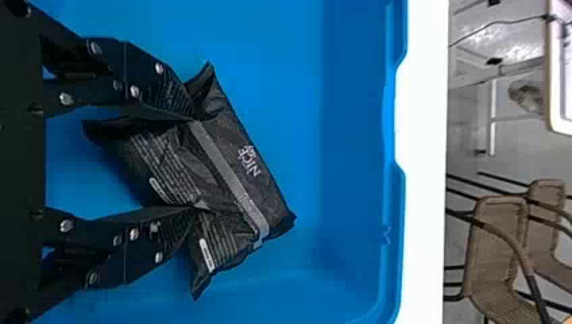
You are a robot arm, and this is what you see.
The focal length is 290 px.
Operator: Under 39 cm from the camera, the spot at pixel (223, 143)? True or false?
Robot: True.
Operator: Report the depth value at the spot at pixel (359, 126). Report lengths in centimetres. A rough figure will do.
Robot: Maybe 24 cm.
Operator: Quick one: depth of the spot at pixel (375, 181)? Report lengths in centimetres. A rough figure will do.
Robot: About 22 cm.
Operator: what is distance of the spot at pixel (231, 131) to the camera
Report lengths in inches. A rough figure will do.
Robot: Roughly 8 in from the viewpoint.
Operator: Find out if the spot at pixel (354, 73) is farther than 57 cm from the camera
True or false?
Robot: False.
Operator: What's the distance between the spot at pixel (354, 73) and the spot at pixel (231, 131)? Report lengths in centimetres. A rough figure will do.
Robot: Somewhere around 12 cm.
